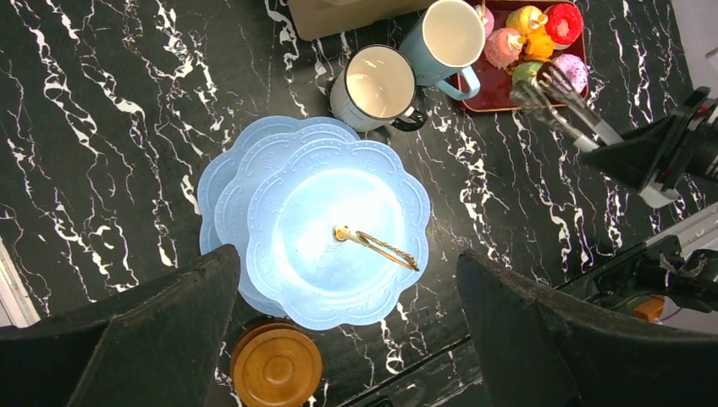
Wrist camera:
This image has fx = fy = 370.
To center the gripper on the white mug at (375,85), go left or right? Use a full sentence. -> Horizontally, the white mug at (375,85) is offset from the gripper to the right.
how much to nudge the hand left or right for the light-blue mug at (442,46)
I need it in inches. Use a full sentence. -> The horizontal offset in the image from the tool tip to the light-blue mug at (442,46) is 4.3 inches to the right.
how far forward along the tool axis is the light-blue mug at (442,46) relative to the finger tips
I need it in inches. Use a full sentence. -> The approach-axis offset between the TCP and the light-blue mug at (442,46) is 13.4 inches.
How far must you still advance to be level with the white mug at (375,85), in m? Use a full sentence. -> The forward offset of the white mug at (375,85) from the gripper's fingertips along the gripper's axis is 0.296 metres.
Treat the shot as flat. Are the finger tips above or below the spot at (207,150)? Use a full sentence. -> The finger tips appear below the spot at (207,150) in the shot.
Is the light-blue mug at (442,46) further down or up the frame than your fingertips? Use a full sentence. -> The light-blue mug at (442,46) is further up in the frame.
